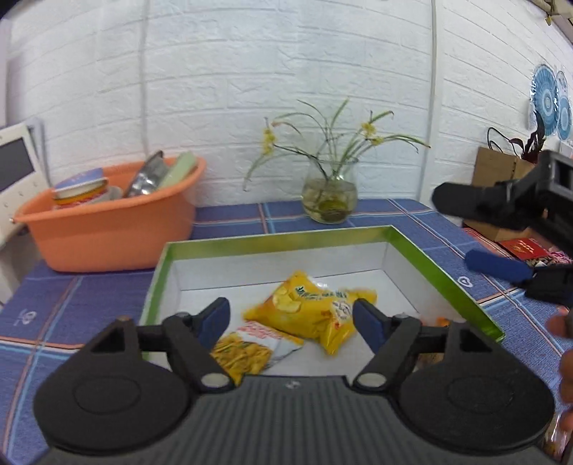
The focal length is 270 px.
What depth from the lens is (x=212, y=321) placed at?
122 mm

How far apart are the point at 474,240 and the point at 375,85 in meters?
0.395

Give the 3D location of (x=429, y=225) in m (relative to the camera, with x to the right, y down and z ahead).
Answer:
(0.282, -0.026, 0.511)

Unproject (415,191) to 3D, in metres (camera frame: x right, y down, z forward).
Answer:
(0.318, -0.124, 0.652)

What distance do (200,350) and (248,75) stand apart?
520 millimetres

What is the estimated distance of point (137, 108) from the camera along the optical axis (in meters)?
0.427

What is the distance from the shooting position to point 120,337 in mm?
75

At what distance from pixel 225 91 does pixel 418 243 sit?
46.5 centimetres

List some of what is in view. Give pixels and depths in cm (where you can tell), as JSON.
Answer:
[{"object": "orange pack", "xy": [442, 322]}, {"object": "green box", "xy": [279, 236], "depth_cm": 29.8}, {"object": "cardboard box", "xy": [498, 172], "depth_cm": 56.5}, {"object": "yellow chip bag", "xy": [312, 315], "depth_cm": 23.4}, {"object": "orange tub", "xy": [107, 229], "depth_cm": 27.3}, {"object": "white appliance", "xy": [16, 168]}]

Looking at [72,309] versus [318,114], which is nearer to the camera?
[72,309]

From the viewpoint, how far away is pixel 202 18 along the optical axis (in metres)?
0.368

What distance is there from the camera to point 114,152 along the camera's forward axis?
454mm

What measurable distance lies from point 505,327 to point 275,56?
599mm

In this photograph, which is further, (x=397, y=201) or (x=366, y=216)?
(x=397, y=201)

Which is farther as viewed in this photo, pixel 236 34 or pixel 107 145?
pixel 107 145

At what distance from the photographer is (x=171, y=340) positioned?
81 millimetres

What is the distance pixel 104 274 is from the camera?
12.62 inches

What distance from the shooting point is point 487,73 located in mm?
514
